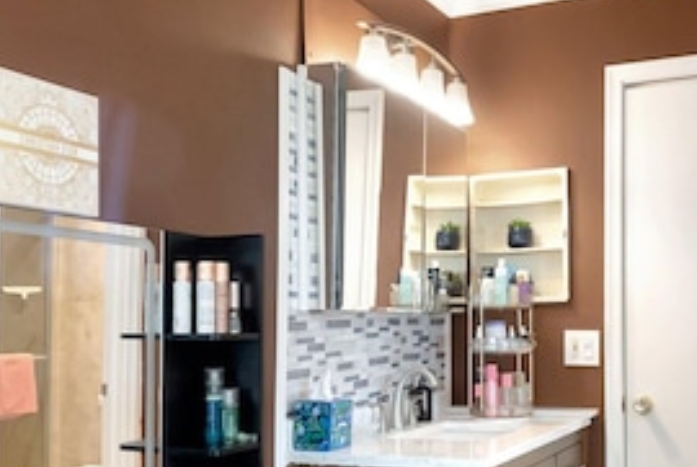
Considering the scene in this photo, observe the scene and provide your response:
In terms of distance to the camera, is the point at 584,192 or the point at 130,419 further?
the point at 584,192

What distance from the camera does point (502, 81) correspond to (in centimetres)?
337

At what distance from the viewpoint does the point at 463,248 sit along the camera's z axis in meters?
3.19

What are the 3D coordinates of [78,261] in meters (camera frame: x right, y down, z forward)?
(-0.52, 0.06, 1.74)

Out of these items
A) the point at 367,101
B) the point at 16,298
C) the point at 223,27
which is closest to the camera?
the point at 16,298

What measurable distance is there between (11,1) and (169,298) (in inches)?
26.0

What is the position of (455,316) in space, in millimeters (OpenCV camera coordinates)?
(443, 339, 3347)

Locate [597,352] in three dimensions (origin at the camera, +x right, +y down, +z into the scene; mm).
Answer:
(950, 451, 3040)

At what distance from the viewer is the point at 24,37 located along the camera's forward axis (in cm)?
174

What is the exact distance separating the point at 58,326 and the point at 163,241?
0.33m

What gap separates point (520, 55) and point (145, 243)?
1972 millimetres

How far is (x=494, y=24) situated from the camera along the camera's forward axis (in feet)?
11.2

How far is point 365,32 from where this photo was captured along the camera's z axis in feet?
9.20

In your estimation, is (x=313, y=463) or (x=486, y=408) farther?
(x=486, y=408)

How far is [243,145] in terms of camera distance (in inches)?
90.3

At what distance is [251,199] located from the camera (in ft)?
7.56

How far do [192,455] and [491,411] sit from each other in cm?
139

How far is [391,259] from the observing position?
2.77 meters

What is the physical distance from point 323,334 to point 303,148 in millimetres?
577

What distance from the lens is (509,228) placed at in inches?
129

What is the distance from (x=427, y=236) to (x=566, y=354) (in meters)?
0.72

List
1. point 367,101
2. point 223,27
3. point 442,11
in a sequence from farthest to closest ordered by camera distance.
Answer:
point 442,11 > point 367,101 > point 223,27
